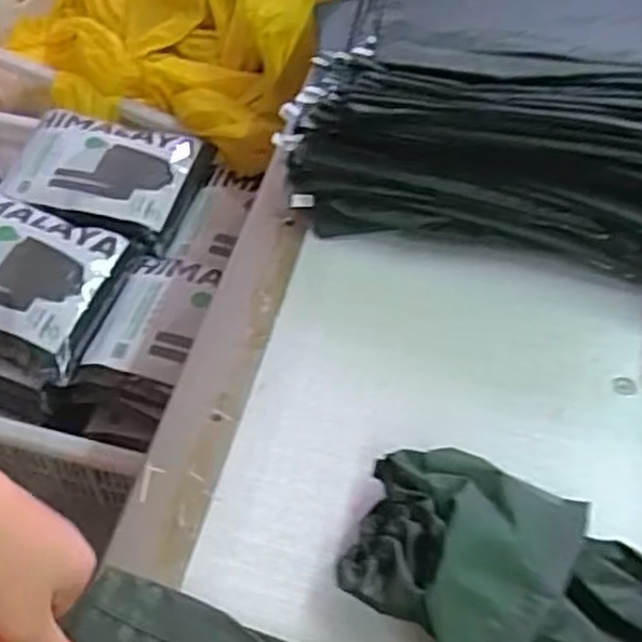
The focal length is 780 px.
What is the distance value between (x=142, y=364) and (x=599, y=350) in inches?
23.78

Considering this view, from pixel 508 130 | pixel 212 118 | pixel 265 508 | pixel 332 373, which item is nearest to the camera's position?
pixel 265 508

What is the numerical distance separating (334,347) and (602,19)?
16.12 inches

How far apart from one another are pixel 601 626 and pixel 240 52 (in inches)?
49.94

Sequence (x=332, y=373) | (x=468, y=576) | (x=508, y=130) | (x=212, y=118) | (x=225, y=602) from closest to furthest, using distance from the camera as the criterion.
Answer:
(x=468, y=576) < (x=225, y=602) < (x=332, y=373) < (x=508, y=130) < (x=212, y=118)

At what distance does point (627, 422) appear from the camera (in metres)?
0.516

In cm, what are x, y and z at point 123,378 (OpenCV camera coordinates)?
(-25.5, 7.5, 98.0)

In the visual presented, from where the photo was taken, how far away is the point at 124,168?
1.177 metres

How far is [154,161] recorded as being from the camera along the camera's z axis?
1.186 m

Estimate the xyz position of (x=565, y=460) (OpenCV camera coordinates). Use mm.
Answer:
(150, 88, 498)

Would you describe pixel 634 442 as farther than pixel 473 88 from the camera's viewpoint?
No

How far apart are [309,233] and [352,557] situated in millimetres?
268

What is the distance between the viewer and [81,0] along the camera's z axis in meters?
1.636

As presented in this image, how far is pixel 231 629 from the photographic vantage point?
40.4 cm

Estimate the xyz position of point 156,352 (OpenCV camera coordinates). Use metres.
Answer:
(-0.215, 0.042, 0.992)

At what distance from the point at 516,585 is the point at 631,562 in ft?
0.277

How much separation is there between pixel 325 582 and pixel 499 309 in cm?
23.7

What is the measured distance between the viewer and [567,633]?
1.243 ft

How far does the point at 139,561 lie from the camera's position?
42.5 centimetres

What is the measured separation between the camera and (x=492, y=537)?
389 mm

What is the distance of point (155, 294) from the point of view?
104.9 cm

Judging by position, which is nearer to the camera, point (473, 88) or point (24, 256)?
point (473, 88)
